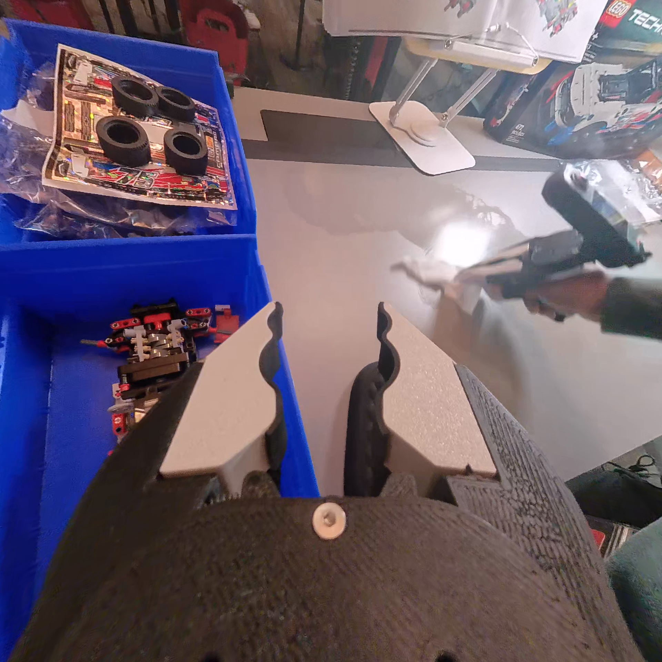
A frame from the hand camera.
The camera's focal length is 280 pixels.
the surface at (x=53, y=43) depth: 31.4 cm.
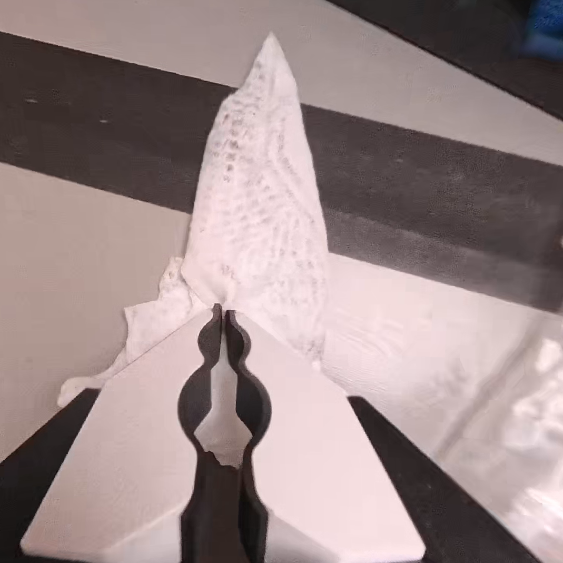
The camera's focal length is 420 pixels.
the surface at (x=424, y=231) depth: 16.0 cm.
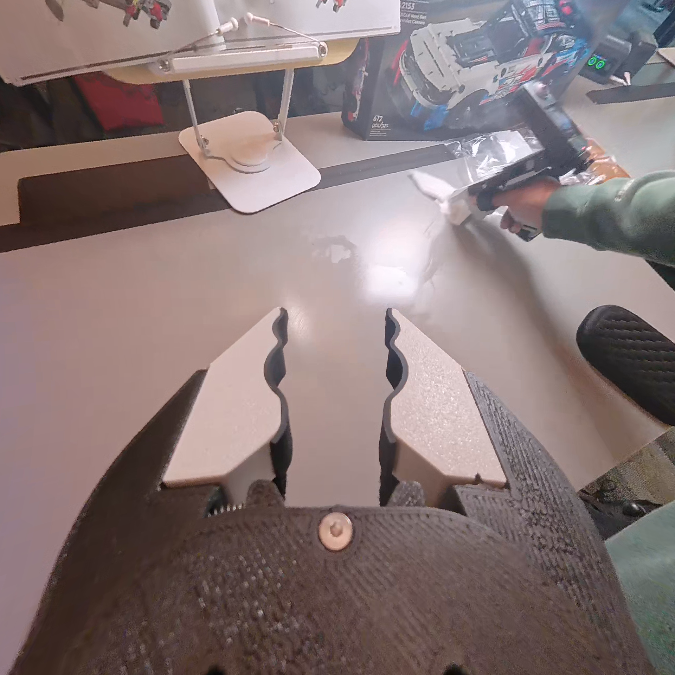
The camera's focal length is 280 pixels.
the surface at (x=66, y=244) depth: 39.0 cm.
